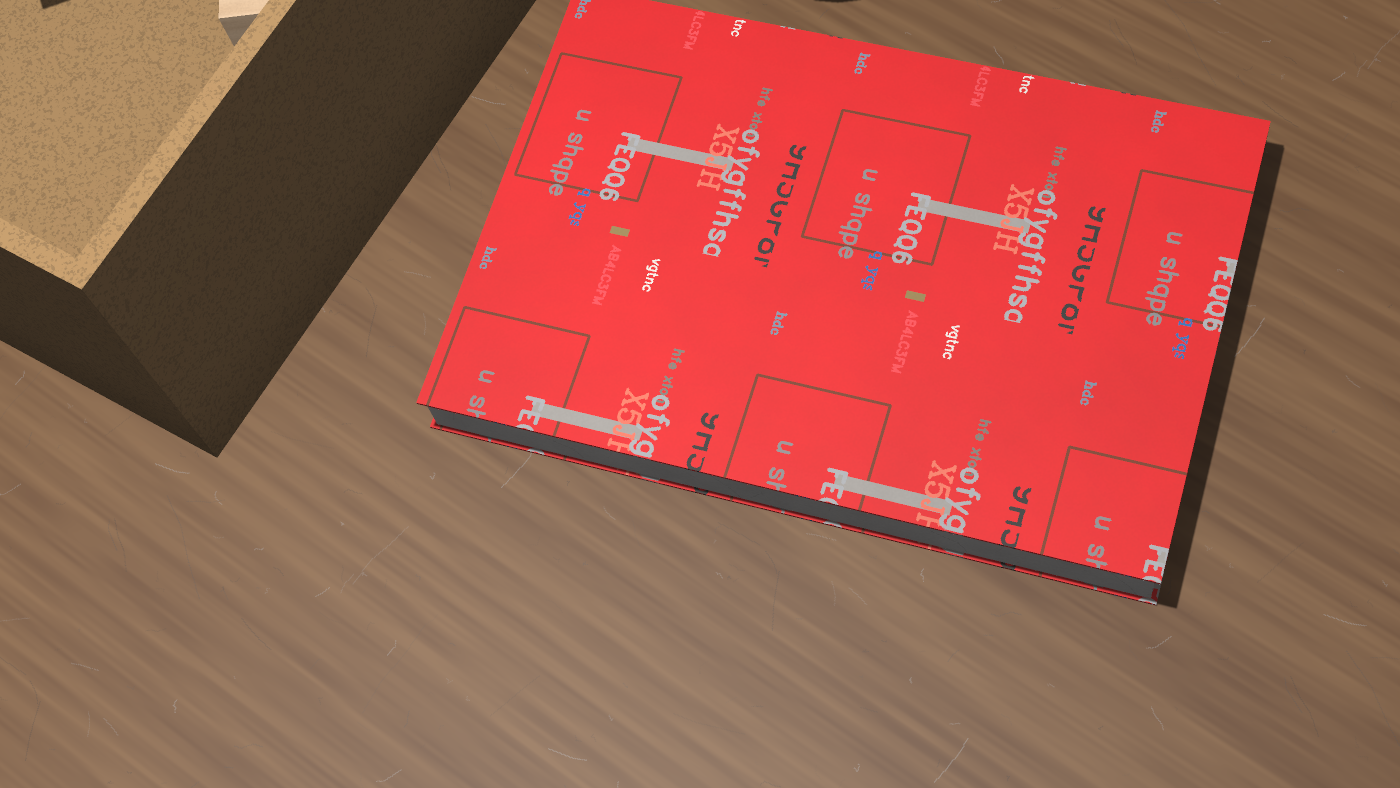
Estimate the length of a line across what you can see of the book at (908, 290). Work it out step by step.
True span ≈ 23.4 cm
Edges: (497, 192), (1213, 363)
Apparent span = √((1213 - 497)² + (363 - 192)²) = 736 px
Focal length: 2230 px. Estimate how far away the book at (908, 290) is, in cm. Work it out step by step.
Depth = focal length · true span / apparent span = 2230 · 23.4 / 736 = 70.9 cm
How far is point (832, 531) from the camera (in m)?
0.687
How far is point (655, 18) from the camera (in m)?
0.749
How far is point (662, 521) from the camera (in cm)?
69.5
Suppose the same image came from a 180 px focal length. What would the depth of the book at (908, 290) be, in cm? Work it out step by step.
Depth = focal length · true span / apparent span = 180 · 23.4 / 736 = 5.7 cm
